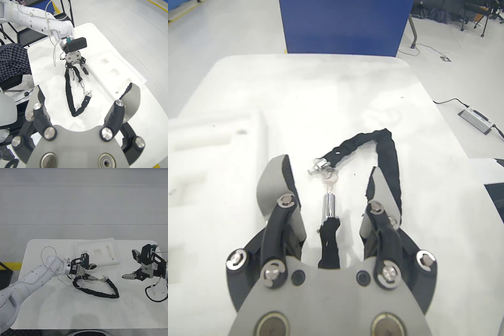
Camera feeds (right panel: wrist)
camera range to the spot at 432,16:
2.797 meters
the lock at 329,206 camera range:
0.172 meters
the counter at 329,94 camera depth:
0.372 meters
